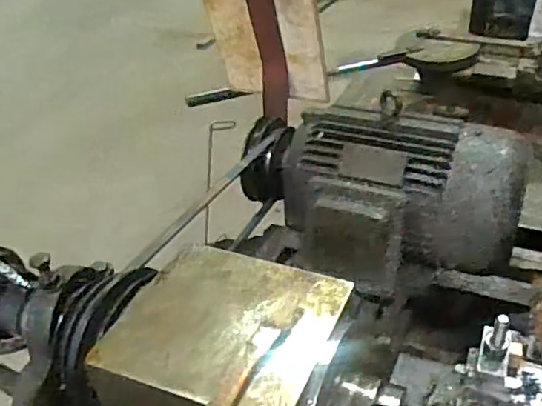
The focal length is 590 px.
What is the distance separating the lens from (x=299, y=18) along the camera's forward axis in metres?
0.917

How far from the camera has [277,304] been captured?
0.480m

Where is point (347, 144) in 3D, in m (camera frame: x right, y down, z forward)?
(0.099, -0.075, 0.750)

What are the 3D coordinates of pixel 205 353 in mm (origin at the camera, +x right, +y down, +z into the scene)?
(-51, 120, 468)

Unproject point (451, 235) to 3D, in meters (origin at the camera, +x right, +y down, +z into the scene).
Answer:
(0.222, 0.041, 0.700)

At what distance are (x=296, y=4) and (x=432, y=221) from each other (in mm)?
400

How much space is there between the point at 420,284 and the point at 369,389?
1.121 feet

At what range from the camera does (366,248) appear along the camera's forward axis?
66.9 cm

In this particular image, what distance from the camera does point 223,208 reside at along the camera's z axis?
1.820 meters

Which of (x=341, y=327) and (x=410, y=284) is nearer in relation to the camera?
(x=341, y=327)

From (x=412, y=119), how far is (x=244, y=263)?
32.8cm

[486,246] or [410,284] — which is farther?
[410,284]

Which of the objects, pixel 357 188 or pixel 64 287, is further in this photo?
pixel 357 188

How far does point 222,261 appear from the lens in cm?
54.2

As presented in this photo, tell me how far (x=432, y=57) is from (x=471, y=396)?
0.964 metres

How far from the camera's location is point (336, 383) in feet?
1.545

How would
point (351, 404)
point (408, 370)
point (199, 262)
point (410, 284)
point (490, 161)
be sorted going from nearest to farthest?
point (351, 404), point (199, 262), point (490, 161), point (410, 284), point (408, 370)

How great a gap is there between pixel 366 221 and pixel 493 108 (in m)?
0.963

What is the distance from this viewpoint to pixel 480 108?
146.8 cm

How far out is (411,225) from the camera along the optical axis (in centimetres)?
74.4

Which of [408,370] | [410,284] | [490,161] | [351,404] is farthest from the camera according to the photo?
[408,370]

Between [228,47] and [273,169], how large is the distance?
28.9 cm

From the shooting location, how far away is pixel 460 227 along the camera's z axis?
2.270 ft
